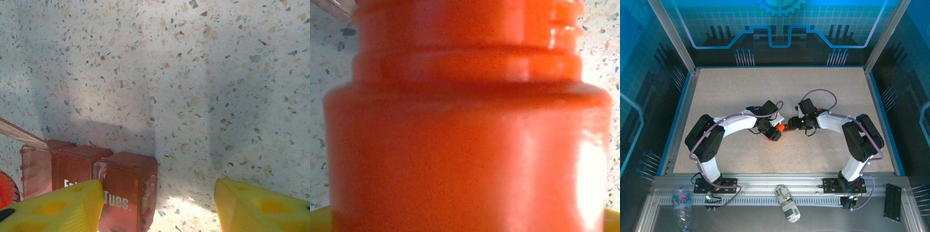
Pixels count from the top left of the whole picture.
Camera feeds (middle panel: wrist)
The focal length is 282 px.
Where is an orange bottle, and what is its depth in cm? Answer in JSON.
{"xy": [469, 148], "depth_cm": 4.2}
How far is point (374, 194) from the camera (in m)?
0.046
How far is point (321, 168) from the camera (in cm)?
10.7
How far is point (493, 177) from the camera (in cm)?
4.3
